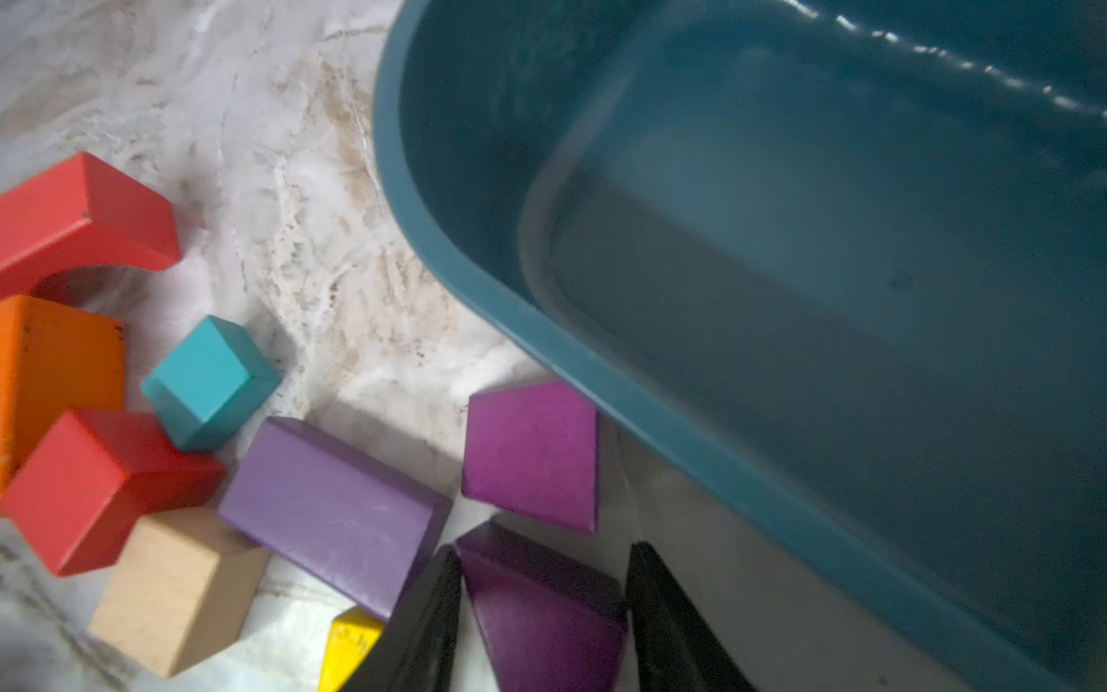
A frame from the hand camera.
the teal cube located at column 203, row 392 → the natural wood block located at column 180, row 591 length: 52 mm
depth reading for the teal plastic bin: 115 mm
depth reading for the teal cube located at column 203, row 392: 121 mm
